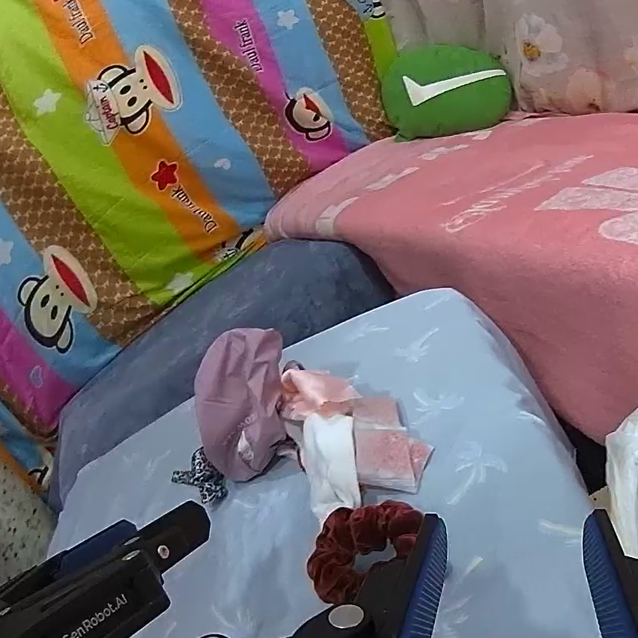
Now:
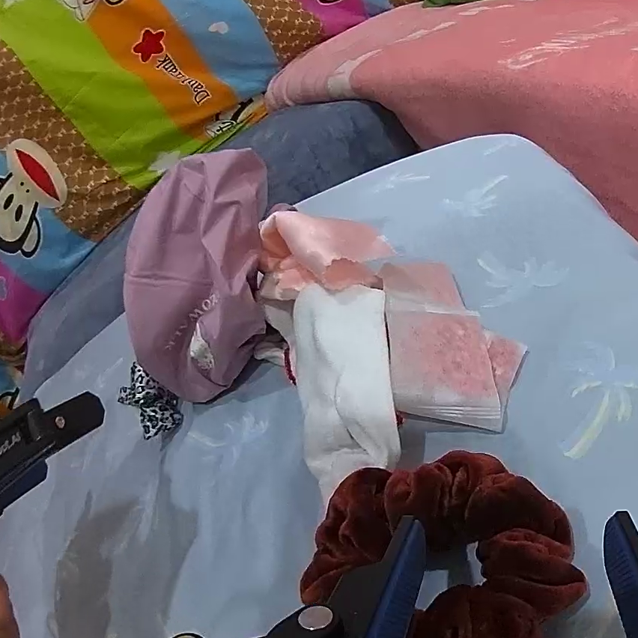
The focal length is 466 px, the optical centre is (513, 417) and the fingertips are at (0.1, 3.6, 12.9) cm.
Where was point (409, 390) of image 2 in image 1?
[365, 471]
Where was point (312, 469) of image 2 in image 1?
[315, 512]
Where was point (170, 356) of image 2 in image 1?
[223, 450]
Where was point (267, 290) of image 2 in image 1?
[286, 413]
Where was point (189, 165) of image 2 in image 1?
[236, 335]
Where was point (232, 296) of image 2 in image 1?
[267, 417]
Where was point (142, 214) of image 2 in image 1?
[206, 361]
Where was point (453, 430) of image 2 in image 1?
[390, 492]
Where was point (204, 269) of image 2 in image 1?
[247, 399]
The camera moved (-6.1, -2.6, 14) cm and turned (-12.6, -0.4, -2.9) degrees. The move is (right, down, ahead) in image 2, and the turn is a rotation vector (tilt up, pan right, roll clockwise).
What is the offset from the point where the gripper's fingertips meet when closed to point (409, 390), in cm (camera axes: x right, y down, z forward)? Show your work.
Same point in image 1: (365, 471)
Lens distortion: too large to triangulate
Depth: about 16.6 cm
Right of the camera = (x - centre x) * depth / focal length = (409 - 513) * 16.6 / 466 = -3.7 cm
Down from the camera = (y - centre y) * depth / focal length = (390 - 417) * 16.6 / 466 = -1.0 cm
From the fingertips = (right, down, depth) - fingertips = (-3.7, -1.0, 16.6) - (0.1, 3.6, 12.9) = (-3.8, -4.6, 3.7) cm
Between the fingers? no
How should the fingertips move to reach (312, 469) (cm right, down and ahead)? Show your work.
Same point in image 1: (315, 512)
Lens distortion: too large to triangulate
Depth: about 16.0 cm
Right of the camera: about -7.4 cm
Down from the camera: about 1.9 cm
From the fingertips = (right, down, depth) - fingertips = (-7.4, 1.9, 16.0) - (0.1, 3.6, 12.9) = (-7.5, -1.7, 3.1) cm
Between the fingers? no
